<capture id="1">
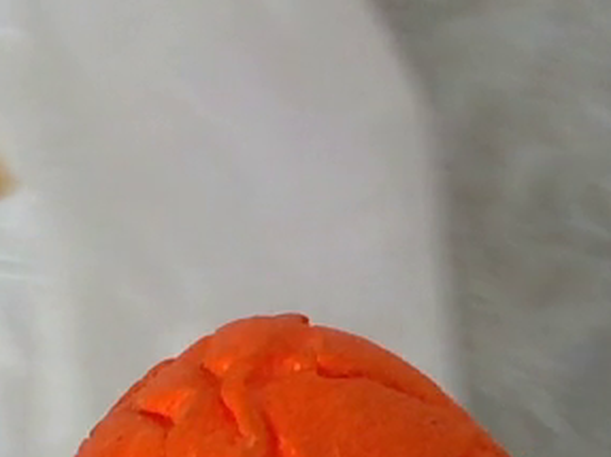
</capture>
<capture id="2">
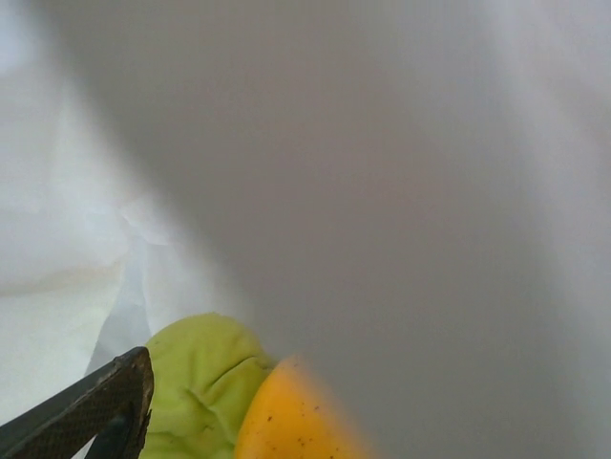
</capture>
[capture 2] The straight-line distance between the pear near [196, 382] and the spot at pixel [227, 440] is 23 mm.
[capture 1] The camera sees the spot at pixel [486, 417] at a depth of 312 mm.
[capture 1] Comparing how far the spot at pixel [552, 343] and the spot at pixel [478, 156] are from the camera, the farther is the spot at pixel [478, 156].
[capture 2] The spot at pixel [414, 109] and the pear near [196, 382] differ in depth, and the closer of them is the pear near [196, 382].
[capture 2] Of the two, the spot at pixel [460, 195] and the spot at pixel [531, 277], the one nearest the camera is the spot at pixel [531, 277].
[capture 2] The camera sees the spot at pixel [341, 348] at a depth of 181 mm.
